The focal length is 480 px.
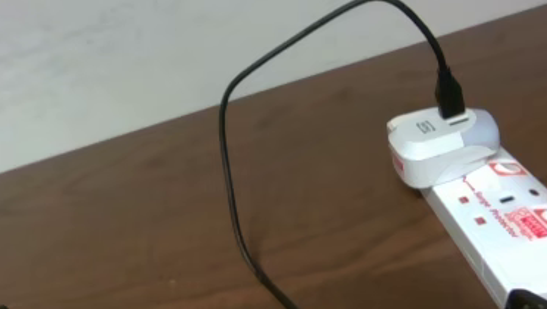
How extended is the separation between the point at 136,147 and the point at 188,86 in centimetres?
10.2

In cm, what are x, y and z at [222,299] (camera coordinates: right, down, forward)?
(-3.5, 10.0, 32.7)

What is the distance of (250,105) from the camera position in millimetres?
583

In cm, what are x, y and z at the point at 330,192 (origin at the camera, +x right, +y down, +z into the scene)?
(4.6, 3.1, 39.6)

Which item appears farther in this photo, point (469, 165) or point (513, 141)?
point (513, 141)

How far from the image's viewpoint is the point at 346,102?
0.518 metres

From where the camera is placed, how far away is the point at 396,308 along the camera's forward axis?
11.18 inches

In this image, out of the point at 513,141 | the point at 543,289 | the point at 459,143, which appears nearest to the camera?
the point at 543,289

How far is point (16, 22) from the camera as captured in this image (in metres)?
0.534

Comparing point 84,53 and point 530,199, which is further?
point 84,53

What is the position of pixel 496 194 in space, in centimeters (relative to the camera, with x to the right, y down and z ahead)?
(14.1, 2.6, 31.0)

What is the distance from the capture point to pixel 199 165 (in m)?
0.492

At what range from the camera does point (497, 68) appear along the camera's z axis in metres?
0.496

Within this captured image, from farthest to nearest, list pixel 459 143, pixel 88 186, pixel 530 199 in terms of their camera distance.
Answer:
1. pixel 88 186
2. pixel 459 143
3. pixel 530 199

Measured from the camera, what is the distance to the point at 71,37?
0.550 m

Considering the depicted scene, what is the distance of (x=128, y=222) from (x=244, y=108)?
21.3 cm

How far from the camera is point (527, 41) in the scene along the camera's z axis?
0.525 metres

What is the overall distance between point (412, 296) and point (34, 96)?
505mm

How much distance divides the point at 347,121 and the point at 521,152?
16.1 cm

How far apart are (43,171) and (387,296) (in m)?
0.480

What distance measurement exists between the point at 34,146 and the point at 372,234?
0.479 meters

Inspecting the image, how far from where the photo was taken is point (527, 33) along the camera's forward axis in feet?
1.777

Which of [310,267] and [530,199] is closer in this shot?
[530,199]
